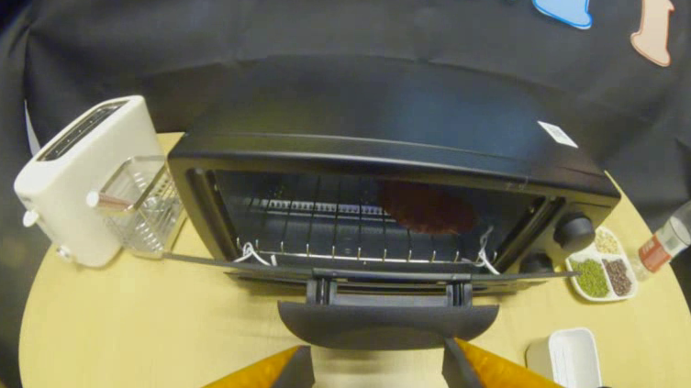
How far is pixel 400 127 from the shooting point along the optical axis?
0.19m

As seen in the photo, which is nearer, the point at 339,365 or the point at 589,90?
the point at 339,365

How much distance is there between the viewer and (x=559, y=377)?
0.18m

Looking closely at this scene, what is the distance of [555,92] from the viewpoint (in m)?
0.46

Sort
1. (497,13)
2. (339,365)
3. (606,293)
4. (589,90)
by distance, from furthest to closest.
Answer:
1. (589,90)
2. (497,13)
3. (606,293)
4. (339,365)

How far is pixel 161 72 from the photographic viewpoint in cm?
46.6

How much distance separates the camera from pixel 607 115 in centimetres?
46.3

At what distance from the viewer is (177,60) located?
450 millimetres

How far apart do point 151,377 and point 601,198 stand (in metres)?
0.43

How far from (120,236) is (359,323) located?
12.46 inches

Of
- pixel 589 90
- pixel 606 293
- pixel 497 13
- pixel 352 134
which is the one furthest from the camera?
pixel 589 90

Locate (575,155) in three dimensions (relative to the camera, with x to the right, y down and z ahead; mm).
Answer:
(191, -43, 189)

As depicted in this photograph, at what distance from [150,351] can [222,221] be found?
0.19 m

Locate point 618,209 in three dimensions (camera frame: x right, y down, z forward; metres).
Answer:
(0.580, 0.020, 0.421)

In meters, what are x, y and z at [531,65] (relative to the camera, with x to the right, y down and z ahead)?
(0.344, -0.291, 0.426)

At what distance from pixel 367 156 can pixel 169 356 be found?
0.28 m

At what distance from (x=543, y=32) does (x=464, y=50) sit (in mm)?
169

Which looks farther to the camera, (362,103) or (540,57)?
(540,57)

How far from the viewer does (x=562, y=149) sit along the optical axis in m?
0.19

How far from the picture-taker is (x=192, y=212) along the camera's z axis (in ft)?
0.64

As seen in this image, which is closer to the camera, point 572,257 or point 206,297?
point 206,297

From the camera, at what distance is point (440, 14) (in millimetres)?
384

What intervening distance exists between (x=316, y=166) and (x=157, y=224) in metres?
0.26
